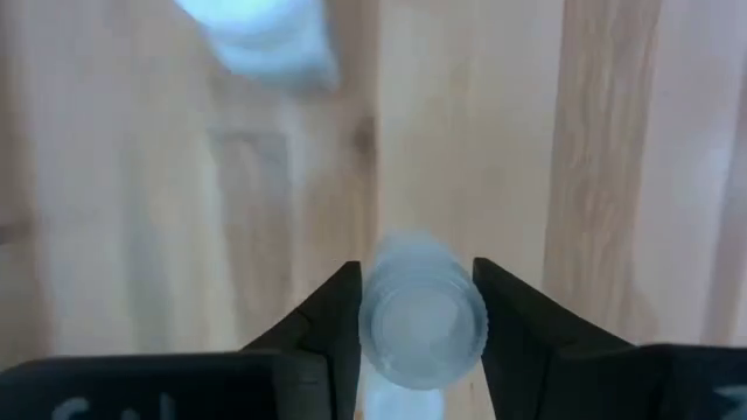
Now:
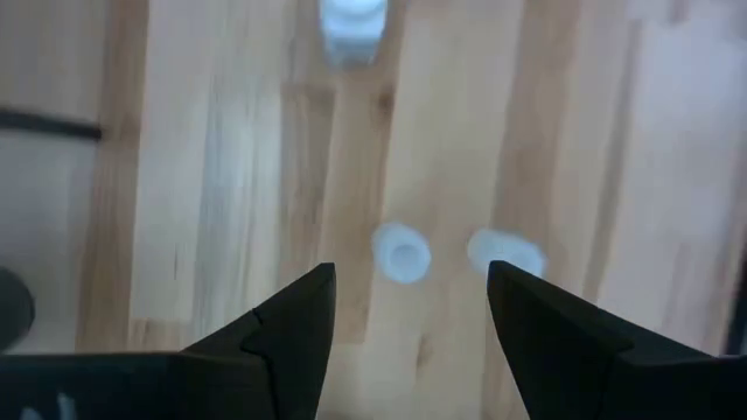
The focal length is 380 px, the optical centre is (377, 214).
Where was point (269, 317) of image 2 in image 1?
on the gripper
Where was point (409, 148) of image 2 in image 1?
[405, 202]
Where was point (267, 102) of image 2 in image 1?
[196, 161]
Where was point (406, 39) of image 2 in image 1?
[384, 39]
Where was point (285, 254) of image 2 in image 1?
hidden
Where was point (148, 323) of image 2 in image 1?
out of view
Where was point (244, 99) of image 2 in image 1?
[164, 162]
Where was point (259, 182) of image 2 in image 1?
[203, 272]
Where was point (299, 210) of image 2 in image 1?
[262, 303]
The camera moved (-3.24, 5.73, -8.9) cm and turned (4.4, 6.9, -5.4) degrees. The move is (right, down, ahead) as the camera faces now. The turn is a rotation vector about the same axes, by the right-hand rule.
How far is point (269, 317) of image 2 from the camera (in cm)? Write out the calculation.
Same point in image 1: it moves with the camera, so can't triangulate
Estimated depth ≈ 7.1 cm
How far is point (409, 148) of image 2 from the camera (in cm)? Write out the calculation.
Same point in image 1: (405, 202)
Lens distortion: small
Without the rotation = (405, 202) rotated by (-4.4, -6.9, 5.4) degrees = (359, 232)
Disparity in y = 232 - 148 = 84 px
Pixels from centre = 232 - 214 = 18 px
Depth = (focal length · move down - pixels from centre · move ahead) / disparity = (380 · 5.73 - 18 · (-8.9)) / 84 = (2177.4 - (-160.2)) / 84 = 2337.6 / 84 = 27.8 cm
